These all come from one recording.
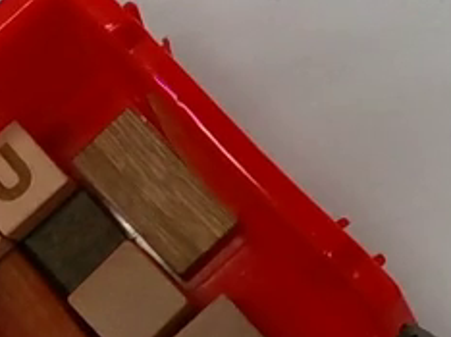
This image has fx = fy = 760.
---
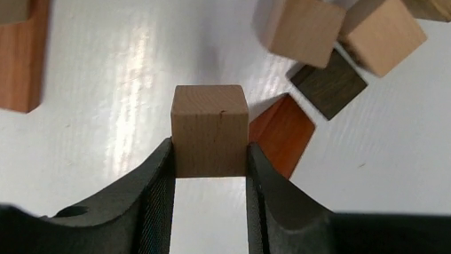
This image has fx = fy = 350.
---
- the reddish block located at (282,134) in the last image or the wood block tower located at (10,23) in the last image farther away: reddish block
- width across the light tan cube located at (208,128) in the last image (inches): 1.1
